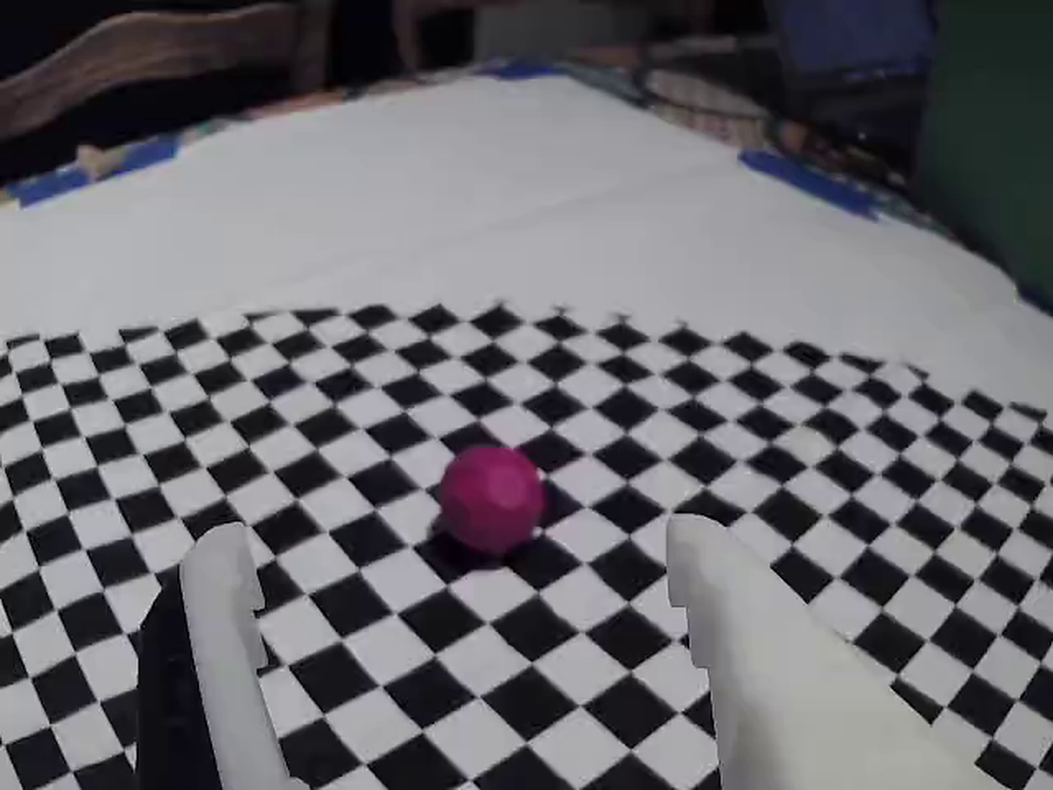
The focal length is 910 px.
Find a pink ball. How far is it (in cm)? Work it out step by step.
Position in the image: (491, 494)
Opposite edges: (469, 546), (512, 451)
Apparent size = sqrt((512 - 469)^2 + (546 - 451)^2) = 104 px
Physical size: about 3.3 cm
Distance from the camera = focal length * physical size / apparent size = 910 * 3.3 / 104 = 28.9 cm
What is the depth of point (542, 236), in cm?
47.8
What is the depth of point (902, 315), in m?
0.45
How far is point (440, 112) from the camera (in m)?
0.64
